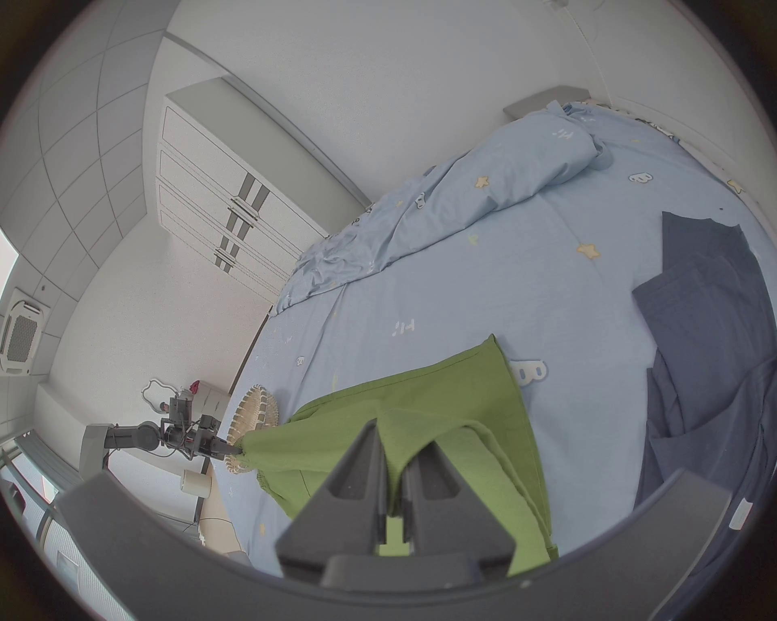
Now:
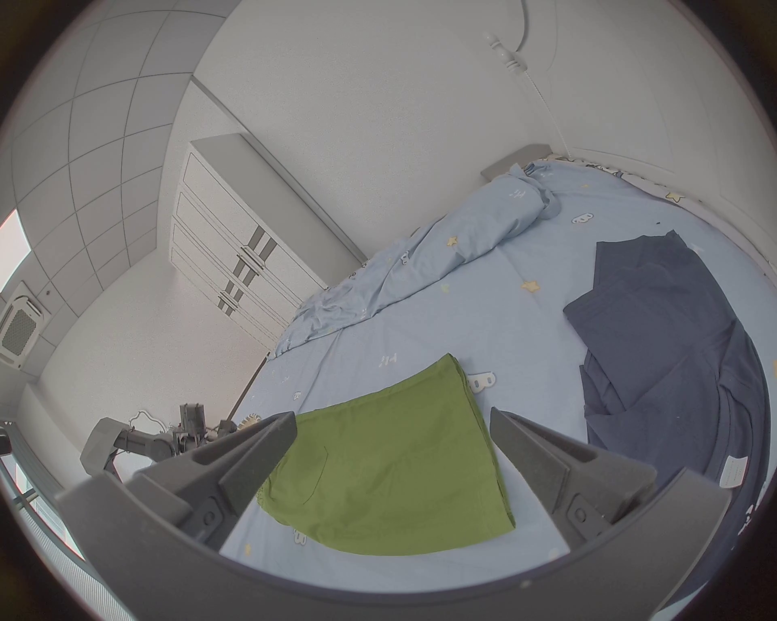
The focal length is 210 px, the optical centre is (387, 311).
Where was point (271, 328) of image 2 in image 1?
[272, 282]
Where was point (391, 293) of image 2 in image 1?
[405, 243]
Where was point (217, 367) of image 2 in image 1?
[222, 325]
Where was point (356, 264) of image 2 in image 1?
[359, 208]
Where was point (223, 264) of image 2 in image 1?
[214, 220]
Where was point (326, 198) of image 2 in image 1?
[323, 136]
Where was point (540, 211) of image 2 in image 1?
[592, 159]
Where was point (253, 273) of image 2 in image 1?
[247, 225]
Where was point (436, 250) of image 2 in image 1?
[462, 192]
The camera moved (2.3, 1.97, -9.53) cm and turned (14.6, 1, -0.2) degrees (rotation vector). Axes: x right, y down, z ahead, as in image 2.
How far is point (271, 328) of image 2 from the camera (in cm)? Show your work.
In image 1: (272, 282)
Lens distortion: too large to triangulate
Estimated depth ≈ 205.0 cm
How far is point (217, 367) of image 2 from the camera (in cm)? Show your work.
In image 1: (222, 325)
Lens distortion: too large to triangulate
Estimated depth ≈ 271.3 cm
